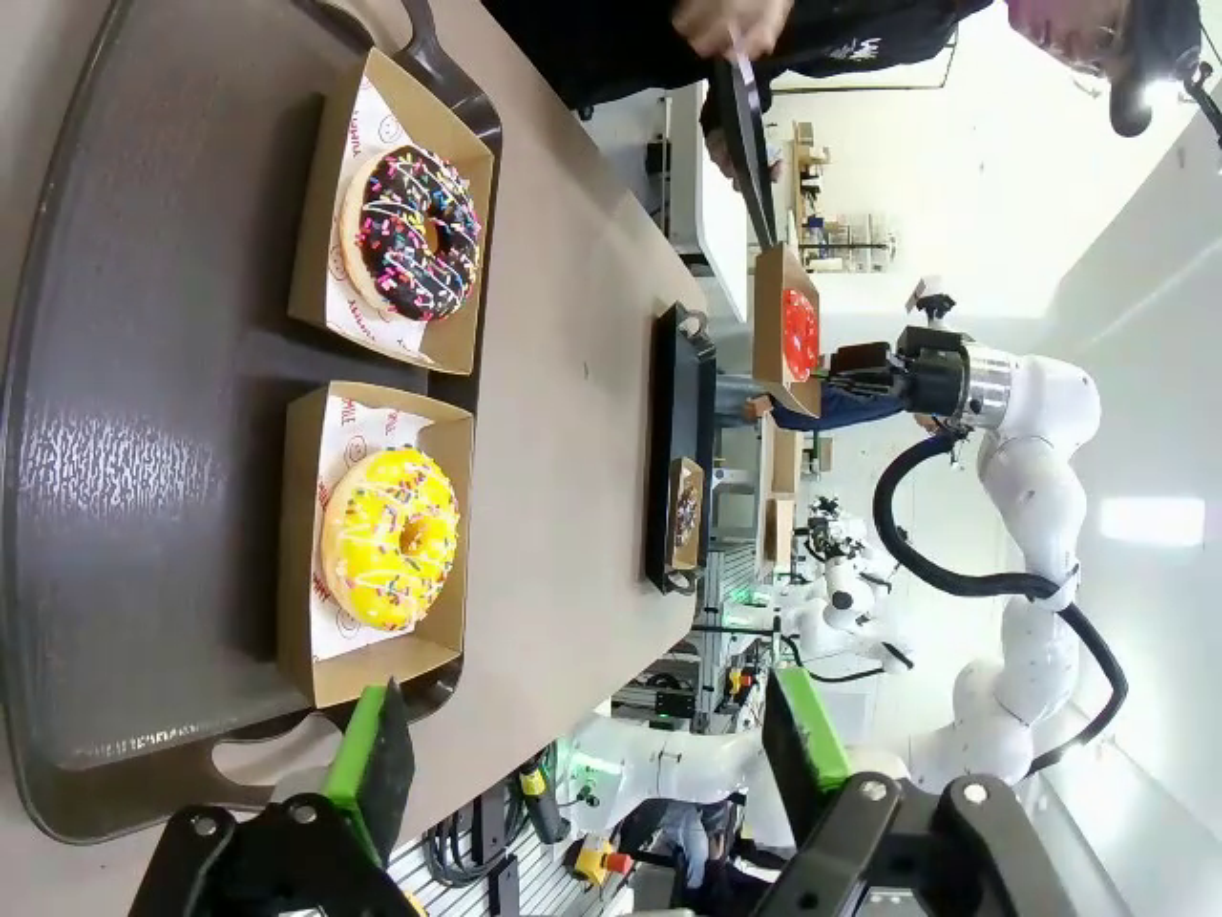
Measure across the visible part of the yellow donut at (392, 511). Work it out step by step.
Actual span ≈ 9.0 cm
Edge pixels: (389, 449), (389, 629)
Span in pixels = 629 - 449 = 180 px
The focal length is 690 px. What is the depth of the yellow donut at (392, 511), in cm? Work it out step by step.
Depth = focal length · actual span / span in pixels = 690 · 9.0 / 180 = 34.5 cm
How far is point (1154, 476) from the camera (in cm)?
251.7
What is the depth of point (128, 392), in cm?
21.4
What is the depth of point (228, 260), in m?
0.26
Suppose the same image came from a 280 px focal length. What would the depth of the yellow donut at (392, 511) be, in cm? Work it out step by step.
Depth = focal length · actual span / span in pixels = 280 · 9.0 / 180 = 14.0 cm
